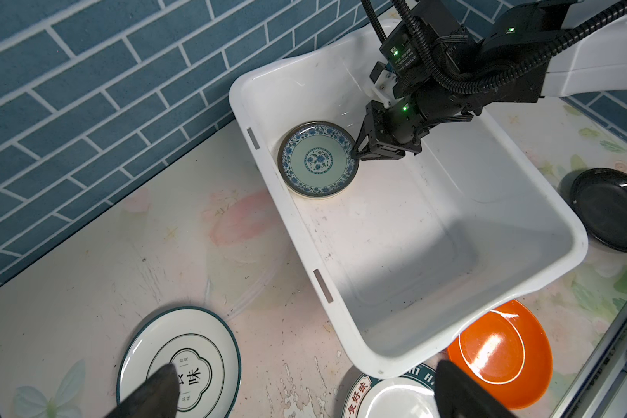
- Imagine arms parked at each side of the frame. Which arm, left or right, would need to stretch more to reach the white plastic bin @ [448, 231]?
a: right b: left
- b
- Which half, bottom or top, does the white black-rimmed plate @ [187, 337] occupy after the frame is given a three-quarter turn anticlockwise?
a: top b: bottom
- a
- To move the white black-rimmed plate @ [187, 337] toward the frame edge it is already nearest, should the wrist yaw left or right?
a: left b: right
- b
